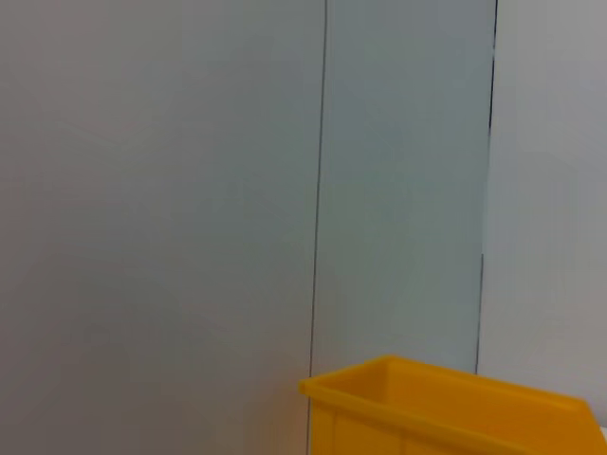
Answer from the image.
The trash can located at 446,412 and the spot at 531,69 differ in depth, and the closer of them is the trash can located at 446,412.
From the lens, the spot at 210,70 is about 17.8 inches away.
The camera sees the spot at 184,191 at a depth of 17.2 inches.
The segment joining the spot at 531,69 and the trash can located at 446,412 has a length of 21.5 inches.
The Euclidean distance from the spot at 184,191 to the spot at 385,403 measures 11.7 inches.
